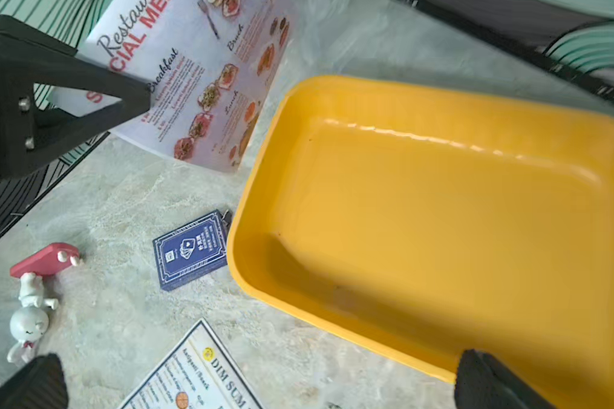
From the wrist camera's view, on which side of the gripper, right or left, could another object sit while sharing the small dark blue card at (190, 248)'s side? Left.
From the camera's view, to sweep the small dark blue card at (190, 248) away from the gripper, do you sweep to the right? No.
